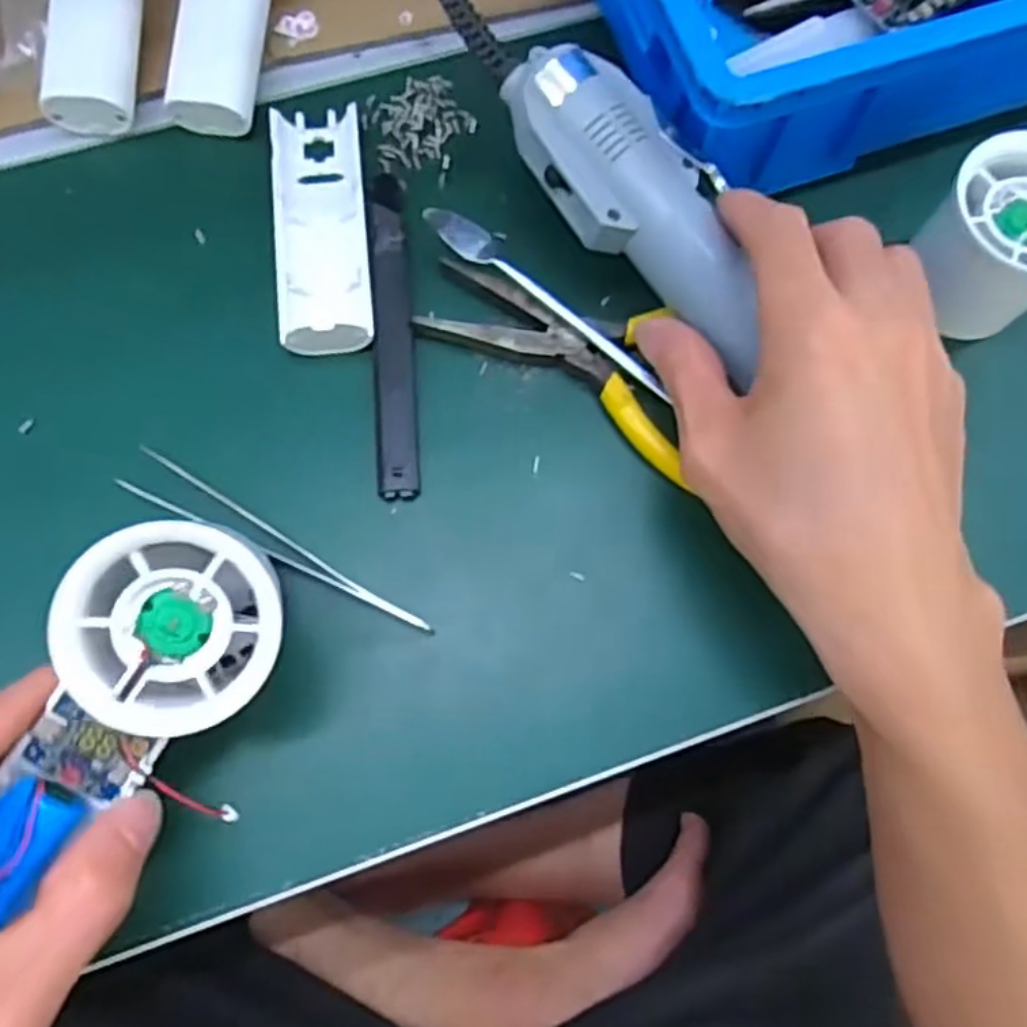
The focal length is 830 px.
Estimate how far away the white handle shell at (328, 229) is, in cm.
31.8
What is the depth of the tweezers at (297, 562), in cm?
28.8
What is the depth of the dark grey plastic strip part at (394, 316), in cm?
31.3
